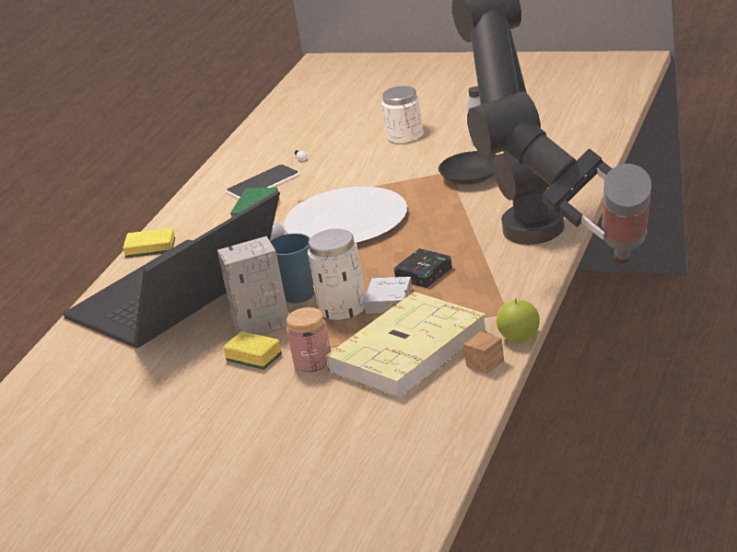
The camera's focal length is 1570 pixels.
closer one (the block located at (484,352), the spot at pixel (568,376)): block located at (484,352)
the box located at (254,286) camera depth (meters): 2.79
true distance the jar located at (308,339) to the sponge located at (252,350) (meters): 0.12
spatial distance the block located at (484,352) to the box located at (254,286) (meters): 0.45
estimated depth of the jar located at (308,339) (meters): 2.67
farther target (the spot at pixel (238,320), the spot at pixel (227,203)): spot at pixel (227,203)
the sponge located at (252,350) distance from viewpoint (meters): 2.74
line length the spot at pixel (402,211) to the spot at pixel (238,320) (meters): 0.50
